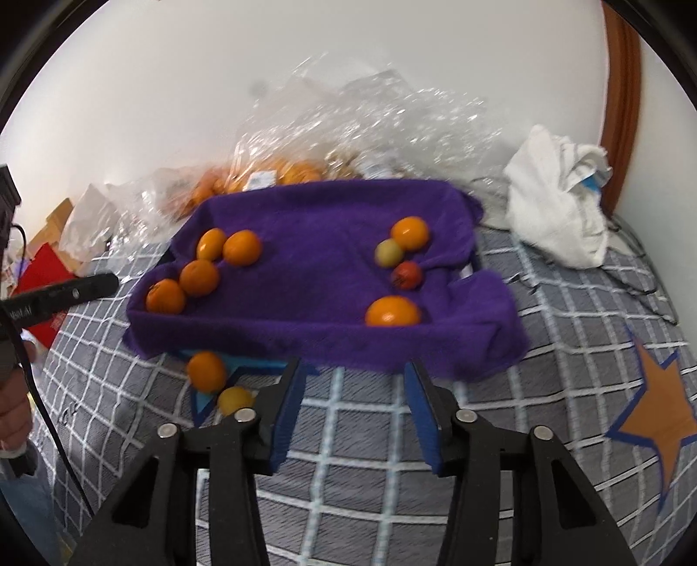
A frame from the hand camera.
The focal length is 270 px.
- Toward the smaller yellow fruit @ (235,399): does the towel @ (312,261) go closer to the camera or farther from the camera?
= closer
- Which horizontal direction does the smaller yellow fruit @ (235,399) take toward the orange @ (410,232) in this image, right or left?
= right
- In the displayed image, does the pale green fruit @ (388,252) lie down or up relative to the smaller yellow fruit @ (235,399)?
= up
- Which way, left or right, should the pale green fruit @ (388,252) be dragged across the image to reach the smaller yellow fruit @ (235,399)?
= left
